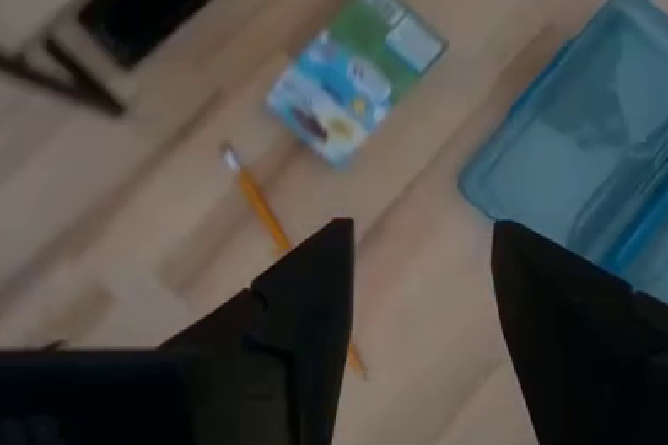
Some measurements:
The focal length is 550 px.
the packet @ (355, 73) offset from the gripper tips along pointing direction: 27 centimeters
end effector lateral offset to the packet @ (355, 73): 3 centimeters to the left
